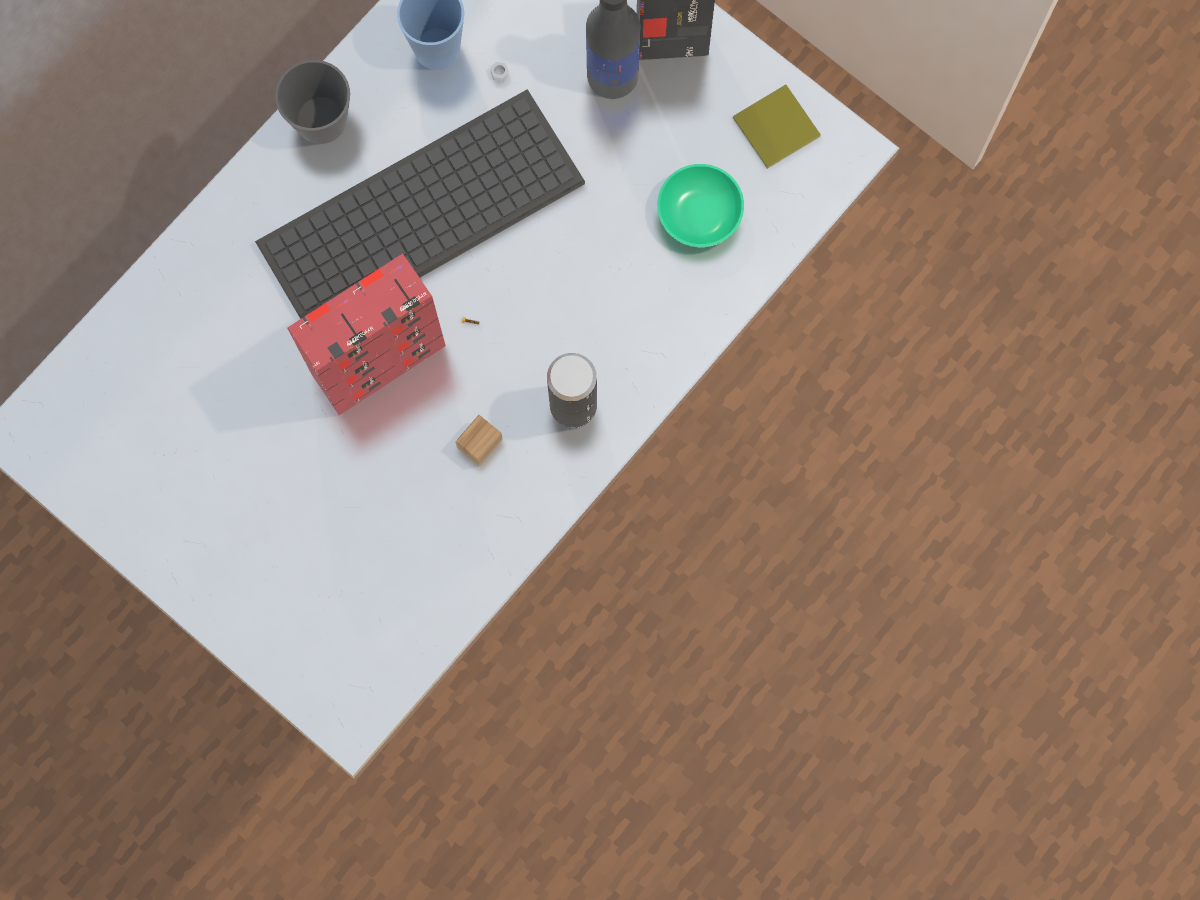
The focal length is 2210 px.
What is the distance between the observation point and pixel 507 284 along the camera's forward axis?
250.6 cm

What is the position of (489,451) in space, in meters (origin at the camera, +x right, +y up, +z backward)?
(-0.123, -0.002, -2.451)

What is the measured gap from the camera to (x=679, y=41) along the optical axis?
8.262 feet

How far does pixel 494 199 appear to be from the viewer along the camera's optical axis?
2.51 m

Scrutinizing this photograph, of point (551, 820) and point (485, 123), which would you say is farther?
point (551, 820)

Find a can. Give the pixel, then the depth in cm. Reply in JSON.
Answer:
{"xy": [572, 390], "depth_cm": 234.1}

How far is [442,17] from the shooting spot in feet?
8.34

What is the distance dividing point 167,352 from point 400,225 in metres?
0.30

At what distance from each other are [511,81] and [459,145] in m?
0.10

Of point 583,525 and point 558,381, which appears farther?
point 583,525

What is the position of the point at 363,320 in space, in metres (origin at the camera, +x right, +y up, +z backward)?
(-0.245, 0.134, -2.291)

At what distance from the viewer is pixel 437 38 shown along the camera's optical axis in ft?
8.42

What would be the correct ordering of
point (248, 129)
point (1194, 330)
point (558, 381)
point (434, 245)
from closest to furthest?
point (558, 381)
point (434, 245)
point (248, 129)
point (1194, 330)

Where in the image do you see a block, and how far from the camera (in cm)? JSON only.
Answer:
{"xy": [479, 440], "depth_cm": 243.2}

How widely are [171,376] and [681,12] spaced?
699mm

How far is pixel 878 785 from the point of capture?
10.157ft

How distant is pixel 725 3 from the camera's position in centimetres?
334.9

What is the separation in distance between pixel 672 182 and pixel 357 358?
43.6 cm

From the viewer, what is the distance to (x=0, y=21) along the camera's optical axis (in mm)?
2284
